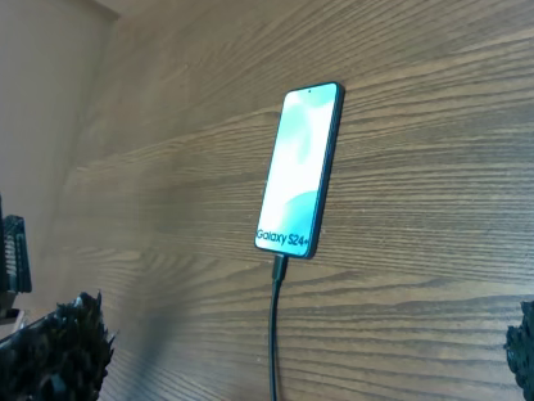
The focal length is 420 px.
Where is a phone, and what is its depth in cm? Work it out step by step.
Pixel: (288, 231)
Endpoints: (283, 253), (316, 85)
Apparent span = √((316 − 283)² + (253 − 85)²) = 171 px
Real span ≈ 15.6 cm
Distance from the camera = focal length × real span / apparent span = 420 × 15.6 / 171 = 38.3 cm
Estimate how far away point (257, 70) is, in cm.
49.0
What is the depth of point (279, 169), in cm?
39.9
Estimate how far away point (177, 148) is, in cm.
57.7
